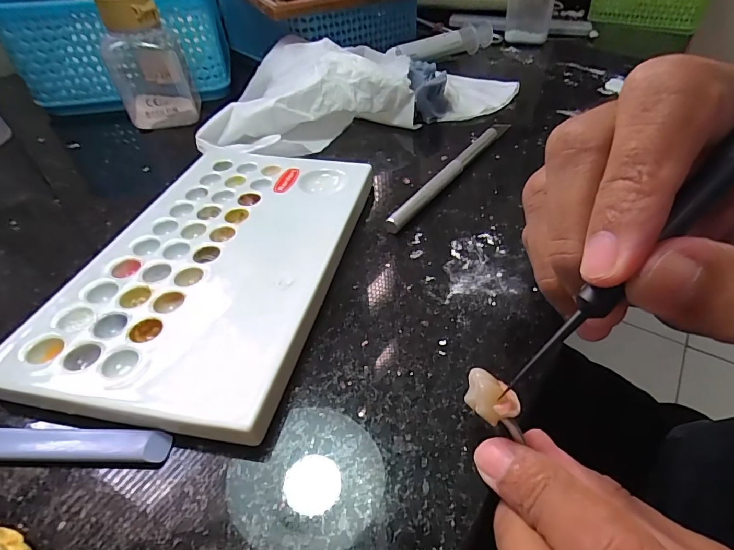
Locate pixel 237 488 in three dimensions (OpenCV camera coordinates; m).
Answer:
(-0.036, 0.061, 0.119)

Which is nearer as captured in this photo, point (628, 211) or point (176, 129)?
point (628, 211)

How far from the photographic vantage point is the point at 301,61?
289mm

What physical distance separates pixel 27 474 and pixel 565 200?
0.550ft

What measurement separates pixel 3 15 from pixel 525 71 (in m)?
0.36

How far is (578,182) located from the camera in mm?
102

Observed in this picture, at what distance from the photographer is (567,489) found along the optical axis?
9.2 centimetres

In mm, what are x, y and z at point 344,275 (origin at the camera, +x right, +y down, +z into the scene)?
(-8, 1, 179)

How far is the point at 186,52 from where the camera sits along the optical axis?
31.3cm

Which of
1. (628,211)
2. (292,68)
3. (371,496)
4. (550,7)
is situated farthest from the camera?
(550,7)

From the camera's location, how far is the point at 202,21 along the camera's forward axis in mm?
306

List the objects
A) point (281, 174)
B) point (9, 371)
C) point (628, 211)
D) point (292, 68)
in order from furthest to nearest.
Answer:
point (292, 68) > point (281, 174) > point (9, 371) > point (628, 211)

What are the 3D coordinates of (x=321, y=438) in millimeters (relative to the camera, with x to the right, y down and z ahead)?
(-13, 51, 127)

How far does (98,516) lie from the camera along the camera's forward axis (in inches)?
4.60

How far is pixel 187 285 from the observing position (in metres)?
0.17

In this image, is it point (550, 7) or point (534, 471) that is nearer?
point (534, 471)

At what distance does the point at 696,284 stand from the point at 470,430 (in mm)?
73

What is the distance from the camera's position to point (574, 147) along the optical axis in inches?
4.02

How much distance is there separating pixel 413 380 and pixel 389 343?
1.8cm

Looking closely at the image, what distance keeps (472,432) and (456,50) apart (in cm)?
36.3

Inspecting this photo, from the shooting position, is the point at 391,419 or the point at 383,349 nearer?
the point at 391,419

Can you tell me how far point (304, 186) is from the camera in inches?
8.55

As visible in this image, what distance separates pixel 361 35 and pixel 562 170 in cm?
29.8
